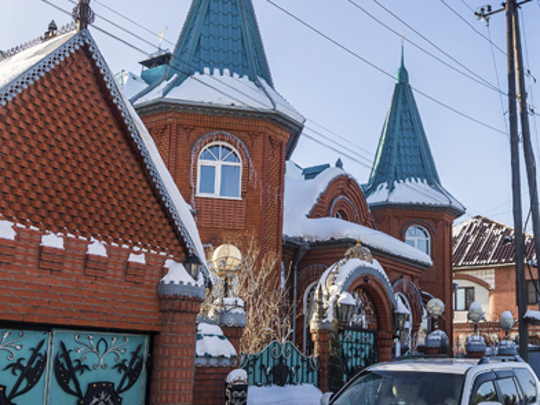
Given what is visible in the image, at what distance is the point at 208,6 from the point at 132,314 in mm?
14630

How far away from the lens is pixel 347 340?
10788 mm

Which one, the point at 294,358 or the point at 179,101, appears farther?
the point at 179,101

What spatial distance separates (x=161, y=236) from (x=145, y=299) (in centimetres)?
73

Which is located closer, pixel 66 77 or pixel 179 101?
pixel 66 77

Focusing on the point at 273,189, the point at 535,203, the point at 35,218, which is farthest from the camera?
the point at 273,189

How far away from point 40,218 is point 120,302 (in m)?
1.20

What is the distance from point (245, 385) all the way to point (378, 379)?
6.20ft

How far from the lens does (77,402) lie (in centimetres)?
647

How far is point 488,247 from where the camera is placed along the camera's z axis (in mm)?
36682

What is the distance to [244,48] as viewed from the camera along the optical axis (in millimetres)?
19328

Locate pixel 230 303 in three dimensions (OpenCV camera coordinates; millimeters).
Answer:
(-517, 1356, 8585)

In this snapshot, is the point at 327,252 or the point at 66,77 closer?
the point at 66,77

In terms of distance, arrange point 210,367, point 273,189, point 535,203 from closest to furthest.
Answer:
point 210,367 → point 535,203 → point 273,189

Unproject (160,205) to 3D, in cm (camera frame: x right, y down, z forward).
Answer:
(-121, 5, 734)

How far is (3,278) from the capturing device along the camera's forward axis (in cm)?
587

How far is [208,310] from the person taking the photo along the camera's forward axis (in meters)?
13.0

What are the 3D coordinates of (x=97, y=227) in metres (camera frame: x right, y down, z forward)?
(-1.73, 0.27, 6.70)

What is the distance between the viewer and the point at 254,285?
15604mm

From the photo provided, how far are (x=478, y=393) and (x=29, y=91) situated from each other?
5265mm

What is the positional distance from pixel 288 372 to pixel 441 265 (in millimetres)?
18537

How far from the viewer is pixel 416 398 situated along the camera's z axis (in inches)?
246

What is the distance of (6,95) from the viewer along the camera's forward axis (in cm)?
615
